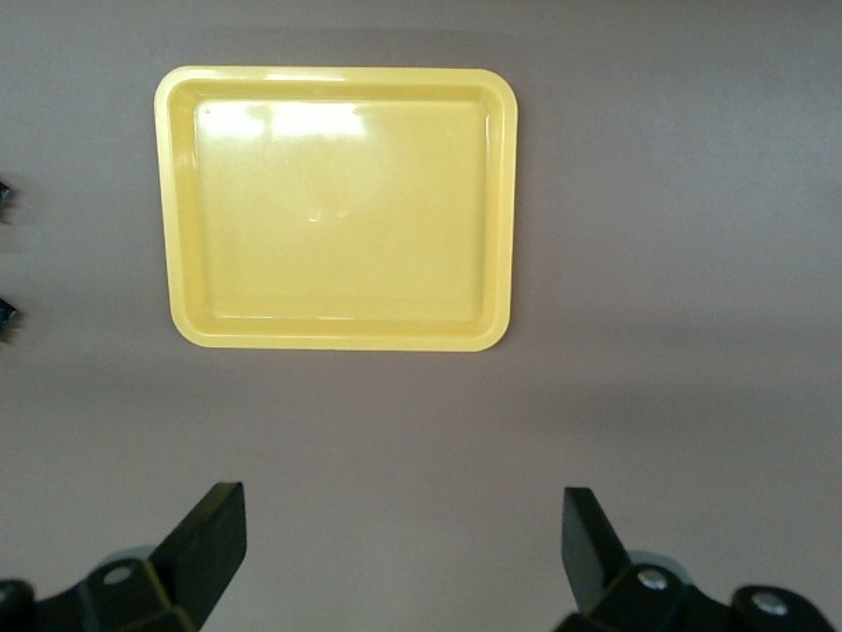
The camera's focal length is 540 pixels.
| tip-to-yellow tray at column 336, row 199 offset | Left: 3.7 in / up: 4.5 in / forward: 15.4 in |
